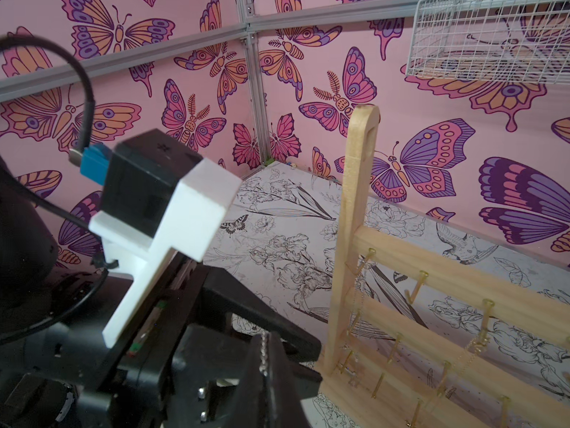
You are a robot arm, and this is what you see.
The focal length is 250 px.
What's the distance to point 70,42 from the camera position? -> 44.4 cm
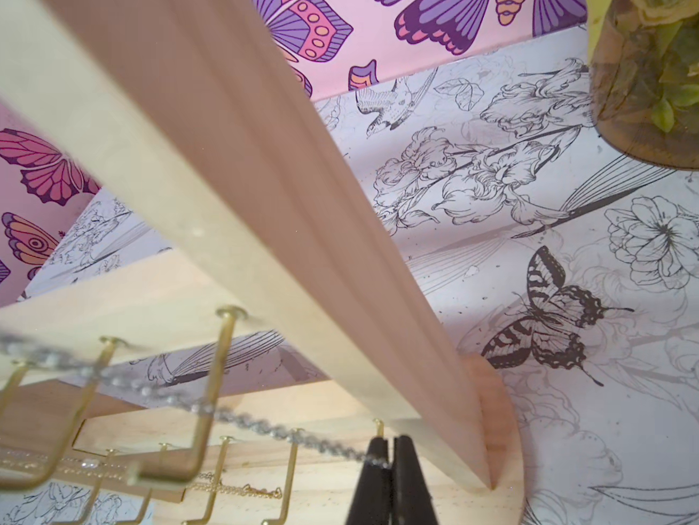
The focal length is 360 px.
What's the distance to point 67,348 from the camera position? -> 10.9 cm
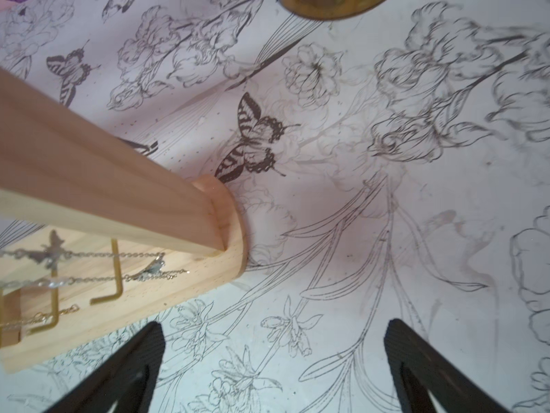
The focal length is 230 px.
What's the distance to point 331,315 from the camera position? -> 17.2 cm
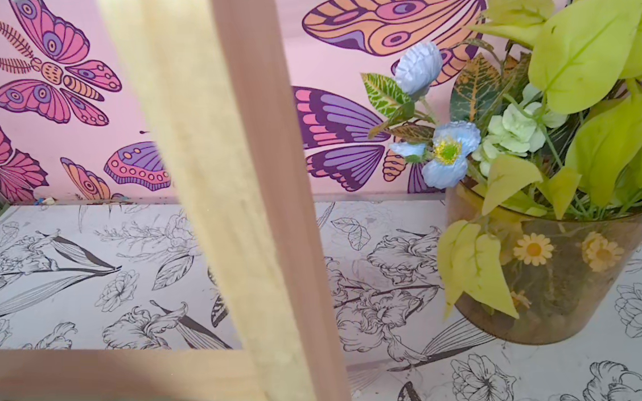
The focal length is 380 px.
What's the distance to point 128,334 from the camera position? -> 45.5 cm
